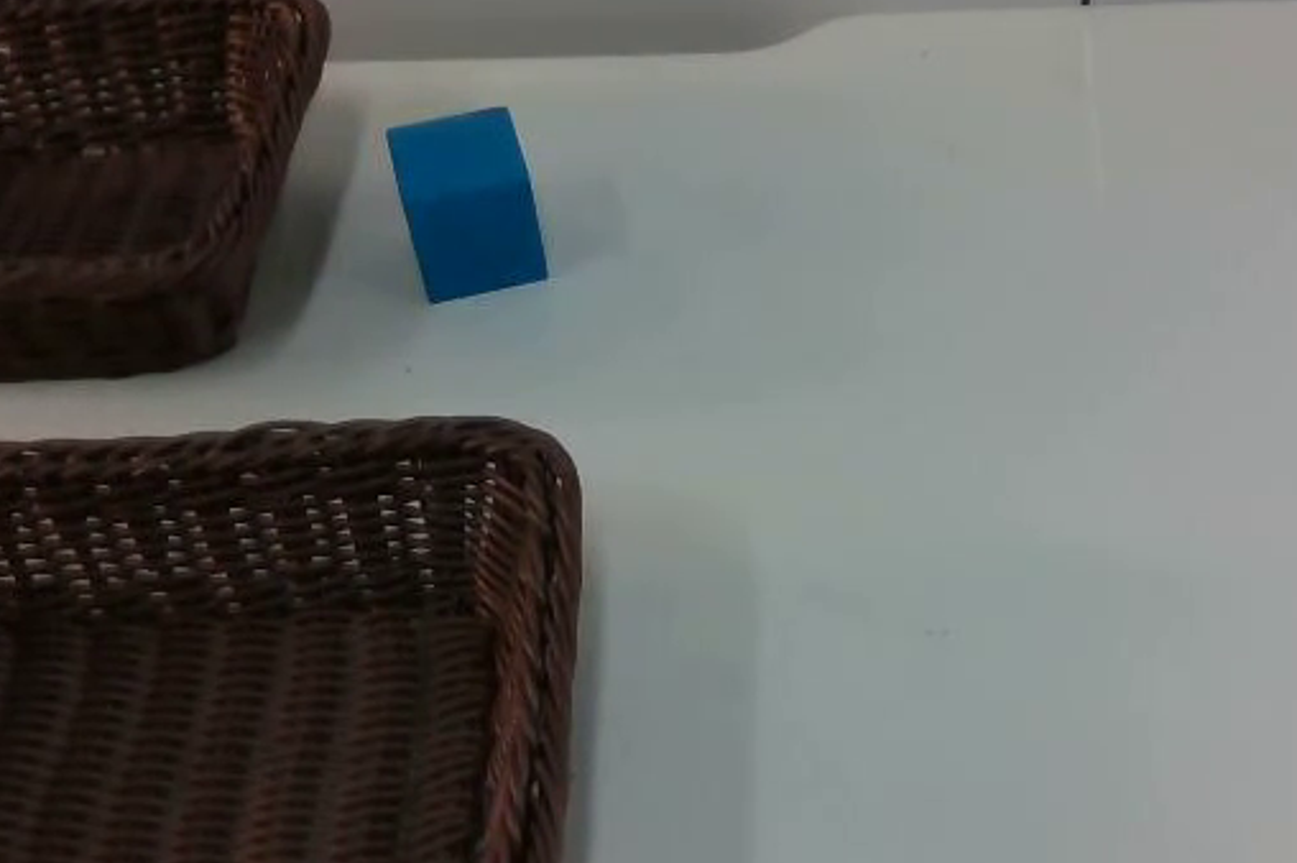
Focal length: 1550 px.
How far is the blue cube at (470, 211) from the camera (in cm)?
58.1
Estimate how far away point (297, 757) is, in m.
0.469
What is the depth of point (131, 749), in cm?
47.5
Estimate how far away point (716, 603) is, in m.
0.508
